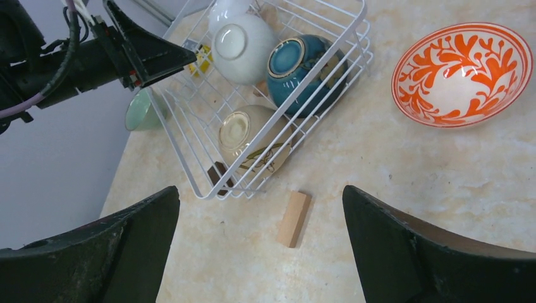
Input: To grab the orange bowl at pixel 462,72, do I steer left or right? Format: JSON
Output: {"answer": "right"}
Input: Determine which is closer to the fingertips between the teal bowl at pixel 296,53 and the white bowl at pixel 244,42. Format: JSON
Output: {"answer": "teal bowl"}
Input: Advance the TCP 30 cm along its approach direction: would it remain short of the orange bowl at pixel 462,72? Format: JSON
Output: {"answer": false}
